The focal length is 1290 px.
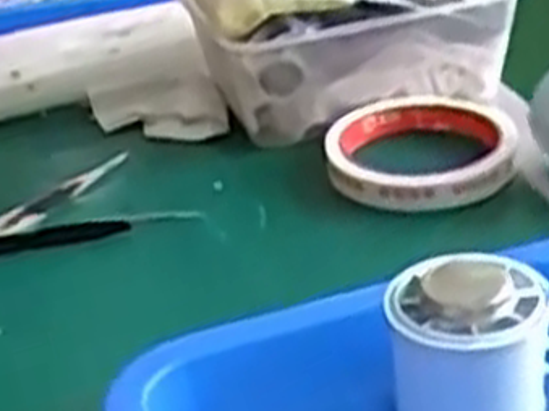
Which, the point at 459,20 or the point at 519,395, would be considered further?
the point at 459,20

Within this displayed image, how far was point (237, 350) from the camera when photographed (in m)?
0.458

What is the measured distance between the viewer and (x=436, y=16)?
2.120 ft

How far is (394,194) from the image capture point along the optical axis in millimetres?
580

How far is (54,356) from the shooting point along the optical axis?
60.4 cm

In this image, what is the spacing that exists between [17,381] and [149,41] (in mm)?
214

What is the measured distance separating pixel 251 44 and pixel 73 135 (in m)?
0.123

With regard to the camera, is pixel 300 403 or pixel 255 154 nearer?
pixel 300 403

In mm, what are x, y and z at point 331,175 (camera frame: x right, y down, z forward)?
(27, -14, 607)

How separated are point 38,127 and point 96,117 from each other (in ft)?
0.114

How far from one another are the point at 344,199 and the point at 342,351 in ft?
0.516

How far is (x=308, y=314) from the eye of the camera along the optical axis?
462mm

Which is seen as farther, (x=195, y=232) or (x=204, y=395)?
(x=195, y=232)

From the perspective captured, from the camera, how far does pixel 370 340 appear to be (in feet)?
1.525

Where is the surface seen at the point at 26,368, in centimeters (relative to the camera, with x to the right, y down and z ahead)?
(-11.4, 7.5, 60.5)

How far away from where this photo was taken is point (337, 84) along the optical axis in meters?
0.643

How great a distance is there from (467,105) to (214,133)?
13.2cm

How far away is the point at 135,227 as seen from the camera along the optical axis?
58.5 centimetres

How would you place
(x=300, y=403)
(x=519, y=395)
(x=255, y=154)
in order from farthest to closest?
1. (x=255, y=154)
2. (x=300, y=403)
3. (x=519, y=395)

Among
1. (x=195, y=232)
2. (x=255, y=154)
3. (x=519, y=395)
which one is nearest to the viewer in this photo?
(x=519, y=395)

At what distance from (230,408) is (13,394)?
18.9 centimetres

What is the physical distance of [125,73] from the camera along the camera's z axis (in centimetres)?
69.8

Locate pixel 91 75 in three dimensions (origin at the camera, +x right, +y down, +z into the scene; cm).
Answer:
(-9.7, -7.0, 69.7)
